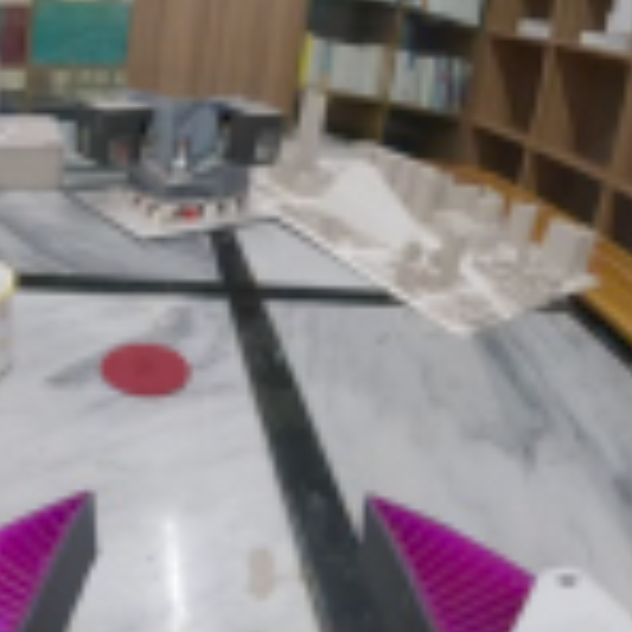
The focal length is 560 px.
Which is closest to the camera between the red disc @ (x=143, y=373) and the table @ (x=284, y=539)? Answer in a sentence. Looking at the red disc @ (x=143, y=373) and the table @ (x=284, y=539), what sits nearer the lens is the table.
Range to the spot at pixel (x=481, y=105) (m)? Answer in a sentence. The spot at pixel (x=481, y=105) appears at a camera distance of 2.638 m.
Camera-to-spot at pixel (x=533, y=494) range (m)? Answer in a sentence. The distance between the camera and the spot at pixel (x=533, y=494) comes out to 0.485 m.
Which is more close to camera, the spot at pixel (x=220, y=60) or the spot at pixel (x=596, y=424)? Answer in a sentence. For the spot at pixel (x=220, y=60) versus the spot at pixel (x=596, y=424), closer to the camera is the spot at pixel (x=596, y=424).
What's the 3D distance the red disc @ (x=143, y=373) to the table @ (x=284, y=539) (m)? Answer in a sentence. A straight line from the red disc @ (x=143, y=373) to the table @ (x=284, y=539) would be 0.235 m long.
How much farther from the viewer is the spot at pixel (x=590, y=86) than the spot at pixel (x=405, y=494) (m)? Answer in a sentence. Relative to the spot at pixel (x=405, y=494), the spot at pixel (x=590, y=86) is further back by 1.731 m.
